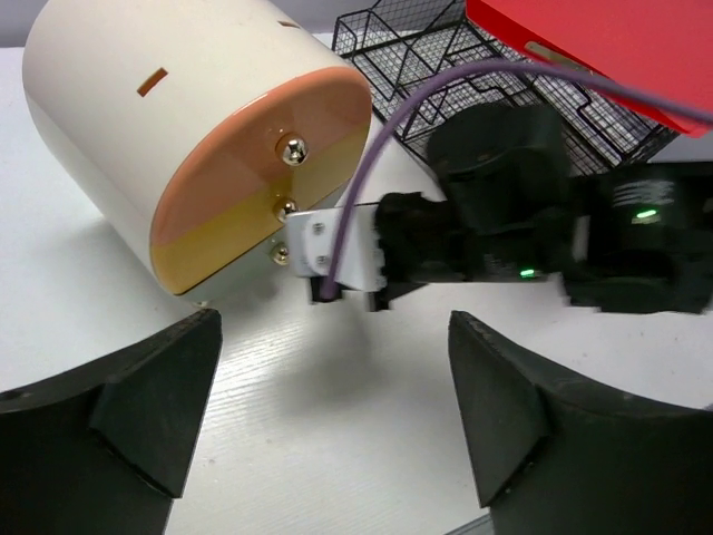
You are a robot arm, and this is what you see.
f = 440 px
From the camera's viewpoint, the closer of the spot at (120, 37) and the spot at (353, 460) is the spot at (120, 37).
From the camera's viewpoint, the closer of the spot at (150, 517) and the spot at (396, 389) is the spot at (150, 517).
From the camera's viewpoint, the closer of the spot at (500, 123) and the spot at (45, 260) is the spot at (500, 123).
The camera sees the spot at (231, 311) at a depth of 18.3 in.
